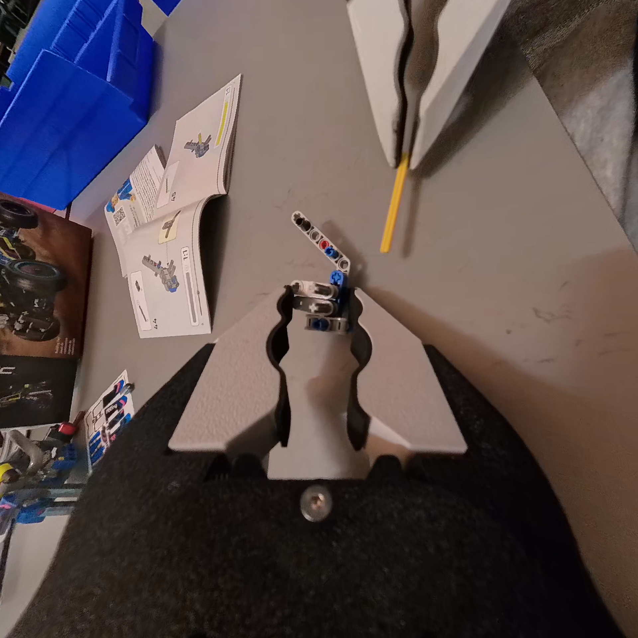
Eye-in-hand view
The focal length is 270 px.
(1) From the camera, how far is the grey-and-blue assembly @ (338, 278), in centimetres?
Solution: 13.7 centimetres
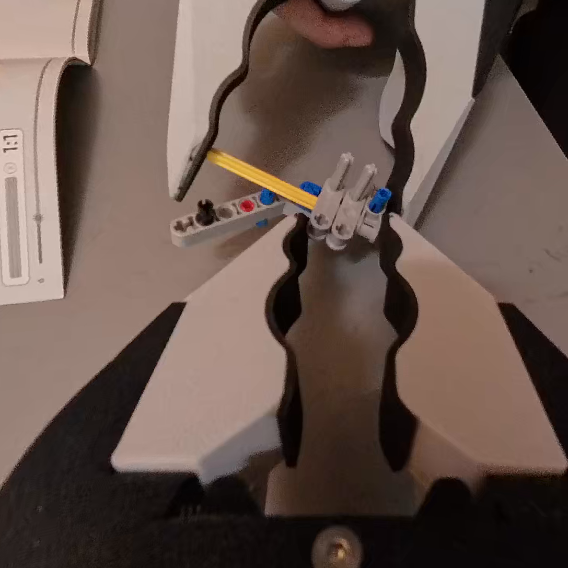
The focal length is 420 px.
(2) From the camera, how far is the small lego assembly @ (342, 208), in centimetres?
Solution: 14.0 centimetres
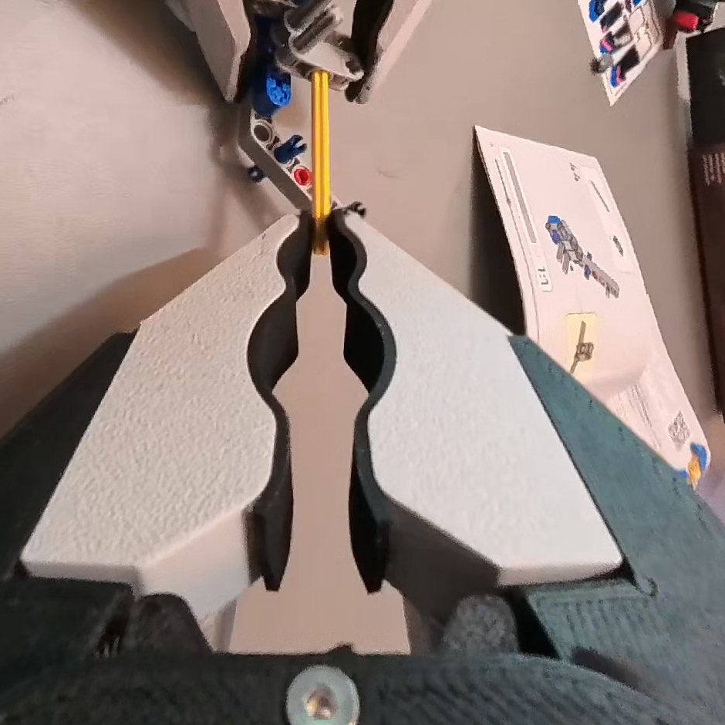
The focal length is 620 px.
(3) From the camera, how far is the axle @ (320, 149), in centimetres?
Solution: 14.6 centimetres
